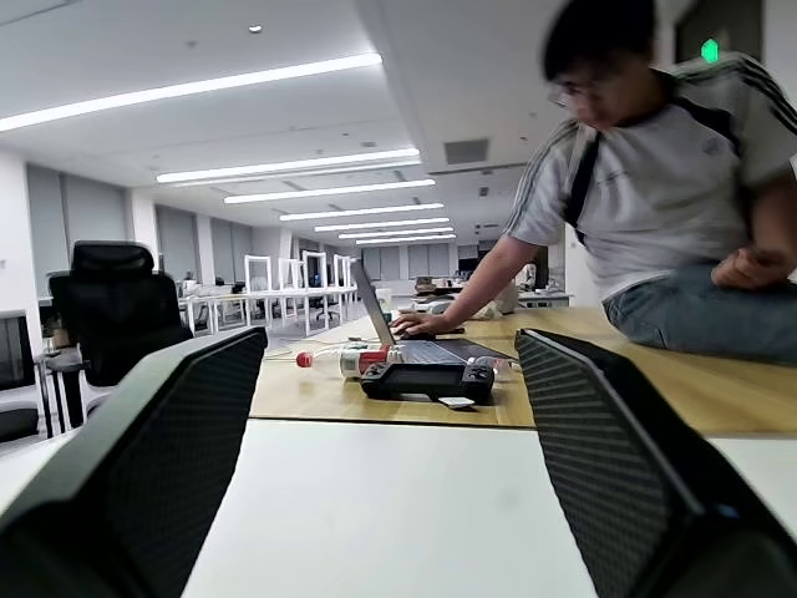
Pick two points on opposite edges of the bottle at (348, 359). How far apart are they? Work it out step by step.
Real size ≈ 5.6 cm
Edge pixels: (348, 346), (348, 378)
Apparent size = 378 - 346 = 32 px
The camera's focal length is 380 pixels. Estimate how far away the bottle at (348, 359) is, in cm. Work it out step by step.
Distance from the camera = focal length × real size / apparent size = 380 × 5.6 / 32 = 66.5 cm
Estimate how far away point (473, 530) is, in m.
0.269
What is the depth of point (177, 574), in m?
0.064
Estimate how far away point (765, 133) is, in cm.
70.1
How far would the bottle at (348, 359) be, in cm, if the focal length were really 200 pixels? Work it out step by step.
Distance from the camera = focal length × real size / apparent size = 200 × 5.6 / 32 = 35.0 cm
